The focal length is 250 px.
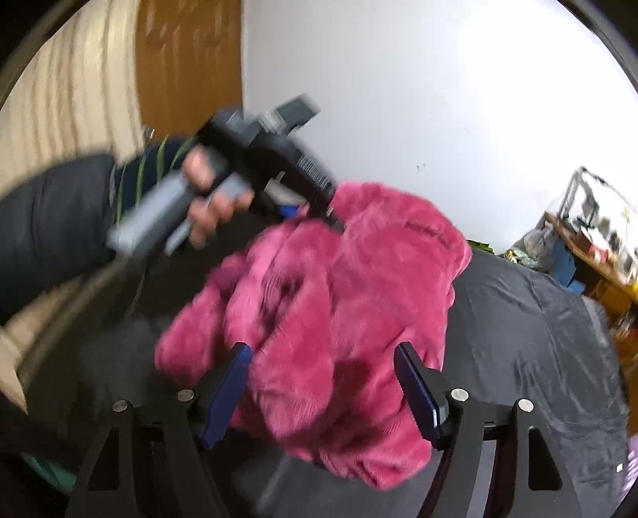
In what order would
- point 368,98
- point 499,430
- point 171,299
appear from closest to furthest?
point 499,430, point 171,299, point 368,98

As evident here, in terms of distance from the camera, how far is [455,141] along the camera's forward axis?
3.500 feet

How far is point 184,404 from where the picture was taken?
65 mm

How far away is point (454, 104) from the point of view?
0.929 metres

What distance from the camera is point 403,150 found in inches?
48.06

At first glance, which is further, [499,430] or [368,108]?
[368,108]

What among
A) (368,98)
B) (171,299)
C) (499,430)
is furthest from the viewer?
(368,98)

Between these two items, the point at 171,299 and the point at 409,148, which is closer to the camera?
the point at 171,299

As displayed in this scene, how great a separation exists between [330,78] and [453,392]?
4.908ft

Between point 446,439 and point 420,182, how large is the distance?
1.489 metres

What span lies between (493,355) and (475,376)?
49 mm

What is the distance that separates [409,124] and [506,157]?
589 millimetres

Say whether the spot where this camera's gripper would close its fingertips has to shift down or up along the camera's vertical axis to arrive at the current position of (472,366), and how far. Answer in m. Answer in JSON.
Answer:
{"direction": "down", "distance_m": 0.080}

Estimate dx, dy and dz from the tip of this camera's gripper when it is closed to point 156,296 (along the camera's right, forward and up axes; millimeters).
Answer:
(-283, 224, 1)

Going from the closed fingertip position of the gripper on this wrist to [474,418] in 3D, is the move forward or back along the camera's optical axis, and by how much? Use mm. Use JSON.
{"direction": "back", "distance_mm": 71}

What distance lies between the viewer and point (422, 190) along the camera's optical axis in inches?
52.47

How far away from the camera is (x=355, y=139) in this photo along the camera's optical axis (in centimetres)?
127.5

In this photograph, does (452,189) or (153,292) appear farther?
(452,189)

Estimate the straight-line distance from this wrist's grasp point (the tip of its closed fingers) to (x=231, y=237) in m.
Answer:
0.410

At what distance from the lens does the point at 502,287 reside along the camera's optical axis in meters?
0.360

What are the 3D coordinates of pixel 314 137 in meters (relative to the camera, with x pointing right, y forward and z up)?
(-0.050, 1.335, 0.843)

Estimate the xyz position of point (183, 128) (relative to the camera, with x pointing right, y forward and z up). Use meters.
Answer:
(-0.684, 0.912, 0.727)

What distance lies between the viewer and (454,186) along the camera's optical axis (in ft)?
4.029

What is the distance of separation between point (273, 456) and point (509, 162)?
1.584m

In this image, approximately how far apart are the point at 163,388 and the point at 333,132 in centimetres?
146.1

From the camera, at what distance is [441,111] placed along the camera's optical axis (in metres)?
0.986

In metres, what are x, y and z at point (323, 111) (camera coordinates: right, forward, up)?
(0.005, 1.204, 0.953)
